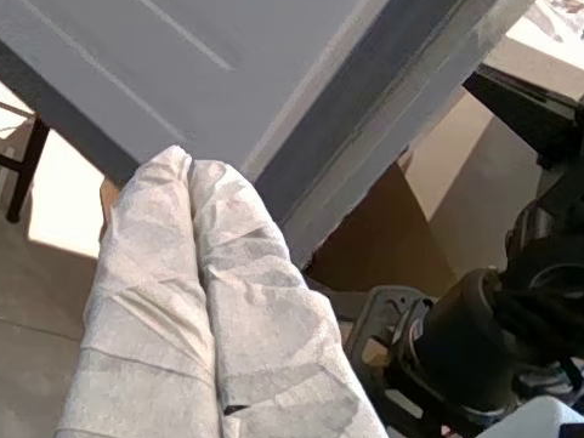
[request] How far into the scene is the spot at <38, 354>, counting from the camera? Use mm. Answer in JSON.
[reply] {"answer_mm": 1366}
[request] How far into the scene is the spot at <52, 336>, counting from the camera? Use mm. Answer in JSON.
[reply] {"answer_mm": 1408}
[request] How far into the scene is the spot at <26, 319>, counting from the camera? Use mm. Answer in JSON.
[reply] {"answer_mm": 1407}
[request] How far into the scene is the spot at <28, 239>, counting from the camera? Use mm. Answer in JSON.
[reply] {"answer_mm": 1544}
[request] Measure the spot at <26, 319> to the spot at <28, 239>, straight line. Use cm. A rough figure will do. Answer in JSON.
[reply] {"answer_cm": 21}
